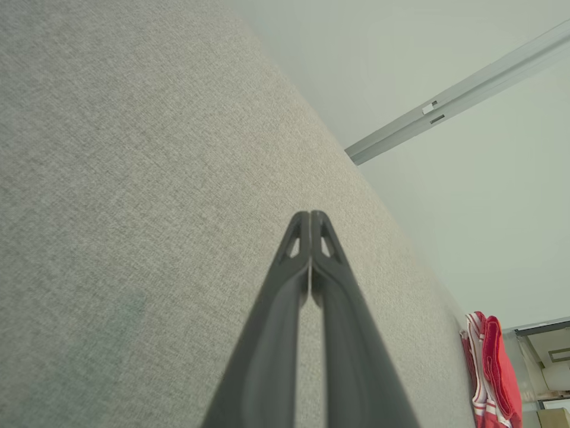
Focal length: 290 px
farther item, point x=283, y=165 vs the garment at x=491, y=374:
the garment at x=491, y=374
proximity winner point x=528, y=116 vs point x=217, y=343:
point x=217, y=343
sensor-to-point x=62, y=270 distance:
5.2 inches
nearer item, point x=225, y=142 vs point x=124, y=211:
point x=124, y=211
spatial distance point x=225, y=142 to the garment at x=491, y=374:
20.8 inches
est. distance point x=283, y=165 to point x=124, y=211:
6.1 inches
d(point x=62, y=270, point x=217, y=343):
3.4 inches
real distance point x=247, y=292 to point x=528, y=116:
31.1 inches
